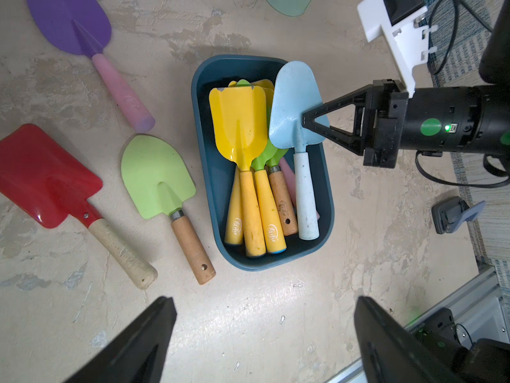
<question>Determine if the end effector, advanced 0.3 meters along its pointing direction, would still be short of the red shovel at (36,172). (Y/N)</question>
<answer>N.</answer>
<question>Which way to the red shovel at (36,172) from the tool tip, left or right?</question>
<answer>Going by the photo, left.</answer>
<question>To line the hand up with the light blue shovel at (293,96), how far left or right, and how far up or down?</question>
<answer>0.032 meters right and 0.063 meters up to line up with the light blue shovel at (293,96).</answer>
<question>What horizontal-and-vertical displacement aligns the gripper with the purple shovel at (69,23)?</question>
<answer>Roughly 0.230 meters left and 0.135 meters up.</answer>
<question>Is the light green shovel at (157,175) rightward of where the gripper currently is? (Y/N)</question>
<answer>N.</answer>
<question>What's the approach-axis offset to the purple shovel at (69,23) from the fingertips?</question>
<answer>Around 0.242 meters to go.</answer>
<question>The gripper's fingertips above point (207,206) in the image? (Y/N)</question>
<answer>N.</answer>
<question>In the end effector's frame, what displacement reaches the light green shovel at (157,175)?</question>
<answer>The hand-frame displacement from the fingertips to the light green shovel at (157,175) is 0.137 meters left, 0.024 meters down and 0.186 meters forward.</answer>
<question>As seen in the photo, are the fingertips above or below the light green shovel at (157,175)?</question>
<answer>The fingertips appear below the light green shovel at (157,175) in the photo.</answer>
